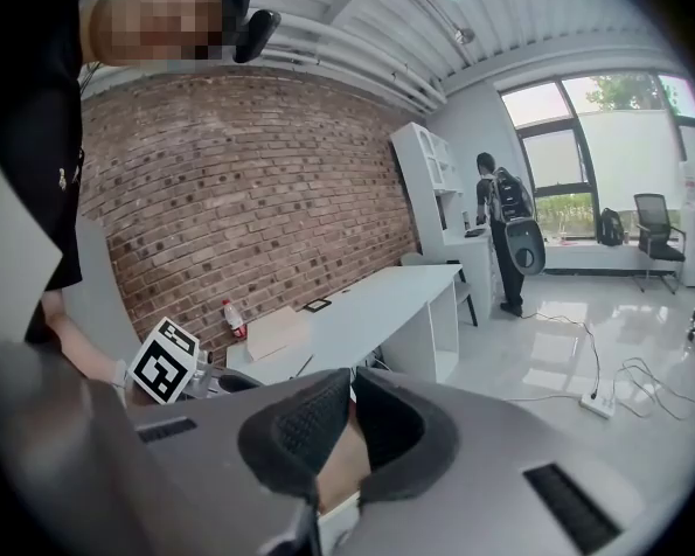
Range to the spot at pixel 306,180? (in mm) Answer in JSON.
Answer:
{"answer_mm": 1041}
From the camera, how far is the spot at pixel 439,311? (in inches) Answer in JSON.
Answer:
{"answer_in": 42.8}
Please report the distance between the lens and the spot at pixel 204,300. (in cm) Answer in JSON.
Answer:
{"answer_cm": 72.2}
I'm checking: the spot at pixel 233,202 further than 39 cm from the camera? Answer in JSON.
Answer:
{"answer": true}
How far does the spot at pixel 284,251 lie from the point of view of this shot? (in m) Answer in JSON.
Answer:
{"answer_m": 0.972}
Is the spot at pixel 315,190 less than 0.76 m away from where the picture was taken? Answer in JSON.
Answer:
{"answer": false}
